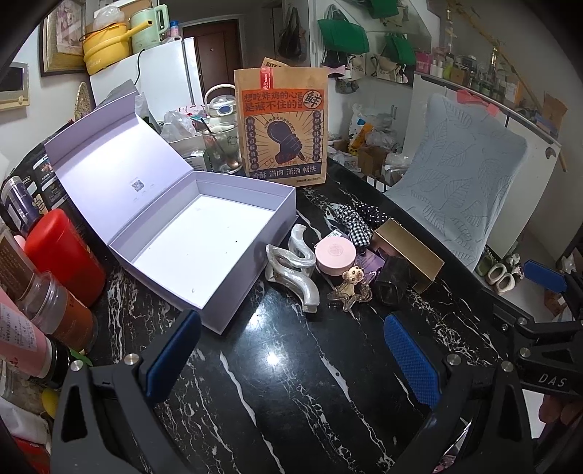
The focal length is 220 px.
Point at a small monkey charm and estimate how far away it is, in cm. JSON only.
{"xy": [352, 283], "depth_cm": 23.5}
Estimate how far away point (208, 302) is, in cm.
20.3
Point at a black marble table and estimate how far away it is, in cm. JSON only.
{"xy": [292, 383], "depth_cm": 19.7}
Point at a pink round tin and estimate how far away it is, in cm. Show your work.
Position in the image: (334, 255)
Edge pixels: (318, 269), (350, 240)
Apparent size = sqrt((350 - 318)^2 + (269 - 240)^2) = 43 px
Physical size: about 5.4 cm
Depth = focal length * physical size / apparent size = 220 * 5.4 / 43 = 27.6 cm
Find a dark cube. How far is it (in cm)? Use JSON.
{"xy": [392, 279], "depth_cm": 23.0}
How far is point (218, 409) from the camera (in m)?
0.18
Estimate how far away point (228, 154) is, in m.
0.50
